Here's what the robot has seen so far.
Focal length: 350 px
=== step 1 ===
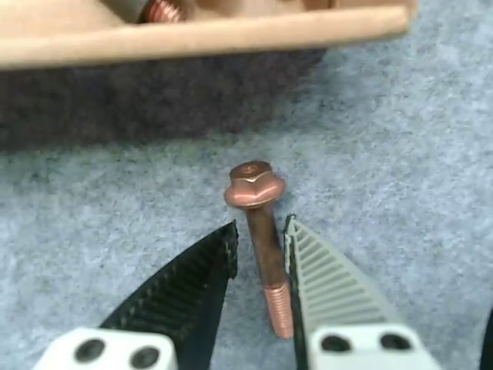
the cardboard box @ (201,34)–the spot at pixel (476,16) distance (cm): 10
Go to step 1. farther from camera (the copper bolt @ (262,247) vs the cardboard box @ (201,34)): copper bolt
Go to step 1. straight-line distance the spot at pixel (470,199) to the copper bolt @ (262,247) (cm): 8
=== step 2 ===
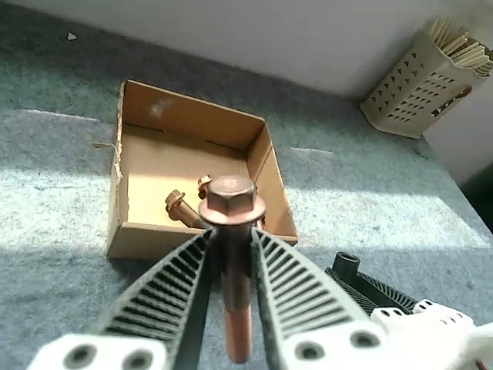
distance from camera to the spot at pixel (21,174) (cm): 27
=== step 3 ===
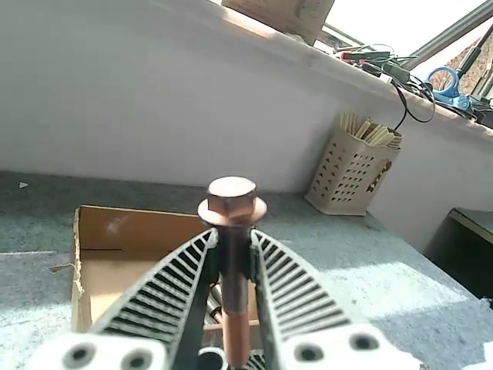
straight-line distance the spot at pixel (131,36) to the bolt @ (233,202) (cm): 39
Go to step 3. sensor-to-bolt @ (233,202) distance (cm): 10
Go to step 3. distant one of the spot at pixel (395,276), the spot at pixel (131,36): spot at pixel (395,276)
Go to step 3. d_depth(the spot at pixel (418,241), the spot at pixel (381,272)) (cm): 51
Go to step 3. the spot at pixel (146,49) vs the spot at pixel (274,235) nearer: spot at pixel (146,49)
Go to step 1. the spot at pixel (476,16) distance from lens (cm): 12
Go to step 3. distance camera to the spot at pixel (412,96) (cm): 68
